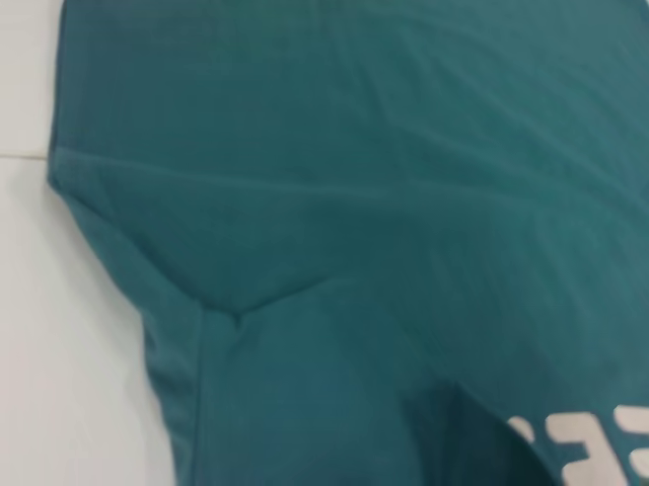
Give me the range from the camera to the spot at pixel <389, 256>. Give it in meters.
Looks like 0.298 meters.
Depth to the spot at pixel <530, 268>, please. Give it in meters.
Close to 0.324 meters.
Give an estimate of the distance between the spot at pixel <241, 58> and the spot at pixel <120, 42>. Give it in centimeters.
I'd say 6.7 centimeters.
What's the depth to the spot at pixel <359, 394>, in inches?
Looks like 9.6 inches.
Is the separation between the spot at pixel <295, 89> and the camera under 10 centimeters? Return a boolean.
false
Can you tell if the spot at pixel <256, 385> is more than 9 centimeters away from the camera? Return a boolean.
true
